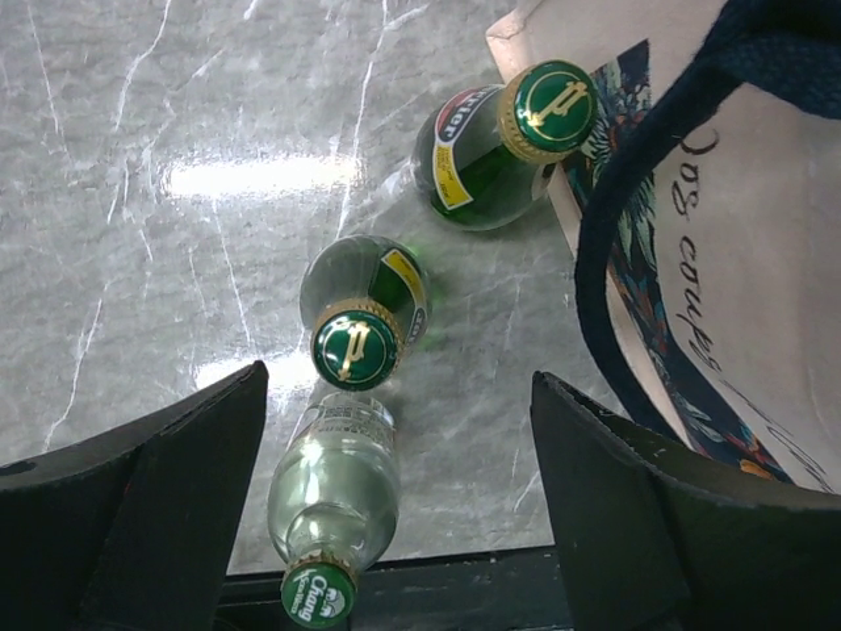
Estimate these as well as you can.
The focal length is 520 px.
The approach depth from the fingertips to the navy strap is about 1.6 cm.
Ignoring sideways offset, the bag located at x=702, y=187 is ahead of the fingertips along the gripper's axis by 4.7 cm.
